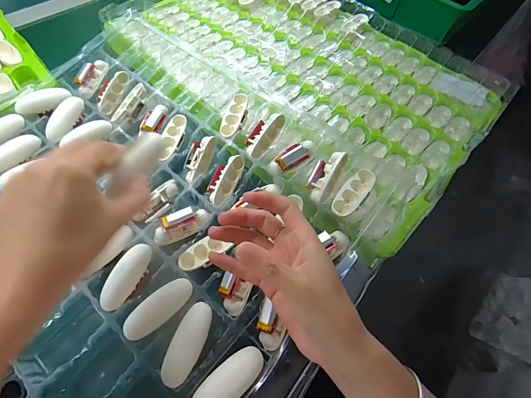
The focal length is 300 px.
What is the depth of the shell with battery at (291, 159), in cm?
33.8
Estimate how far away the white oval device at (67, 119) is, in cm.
38.1
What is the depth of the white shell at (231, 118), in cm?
37.3
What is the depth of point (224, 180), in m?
0.336
